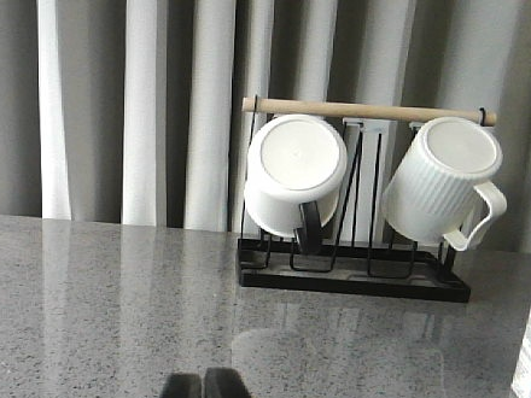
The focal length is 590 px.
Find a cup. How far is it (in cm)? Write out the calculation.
Position in the image: (449, 163)
Opposite edges: (422, 241), (484, 130)
Apparent span = sqrt((484 - 422)^2 + (241 - 130)^2) = 127 px
Physical span: about 11.2 cm
Distance from the camera = focal length * physical span / apparent span = 590 * 11.2 / 127 = 52.0 cm
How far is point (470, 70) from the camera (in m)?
0.693
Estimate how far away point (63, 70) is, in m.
0.721
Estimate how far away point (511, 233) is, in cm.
78.3
